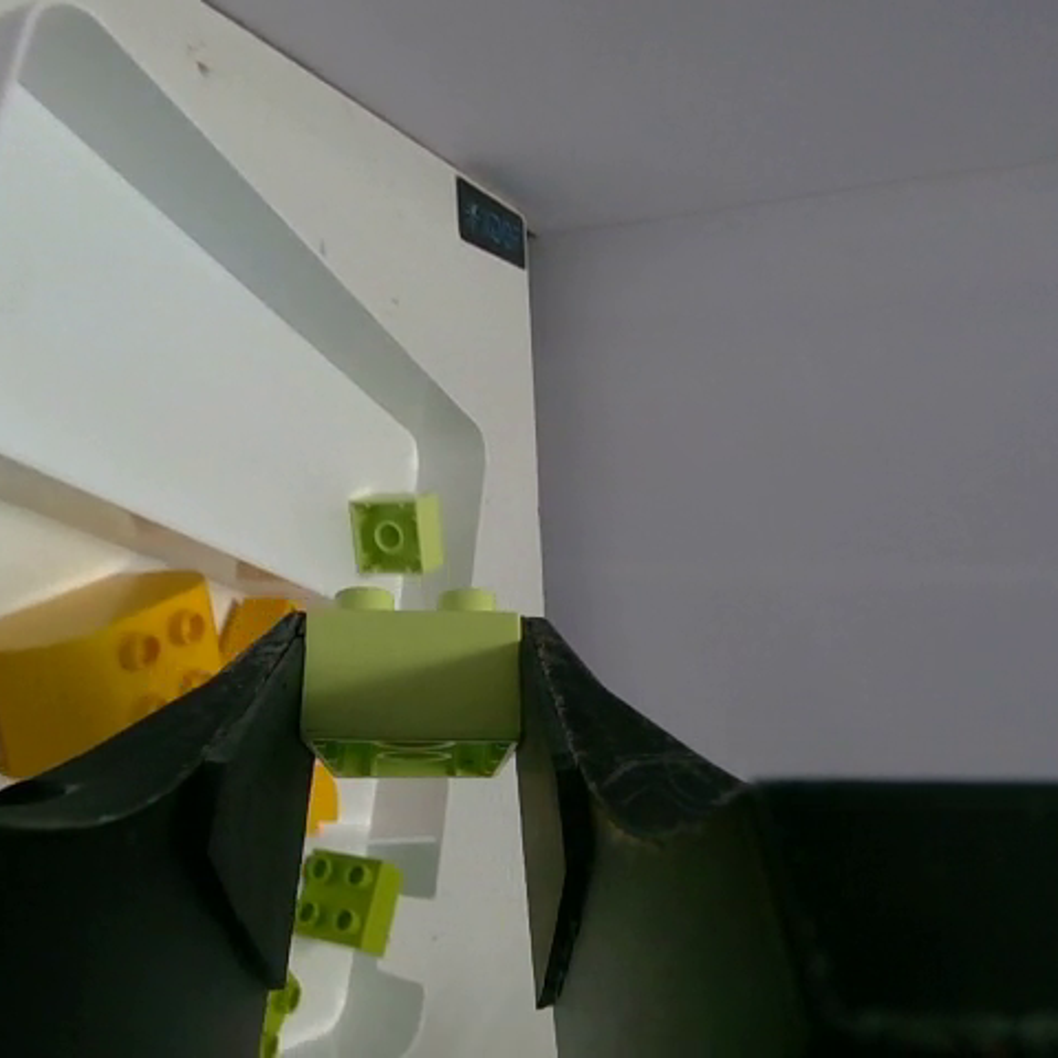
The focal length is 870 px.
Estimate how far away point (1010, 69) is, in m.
0.387
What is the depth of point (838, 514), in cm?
56.8
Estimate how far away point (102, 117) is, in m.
0.228
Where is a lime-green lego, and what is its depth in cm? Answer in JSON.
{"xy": [349, 893], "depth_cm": 31.7}
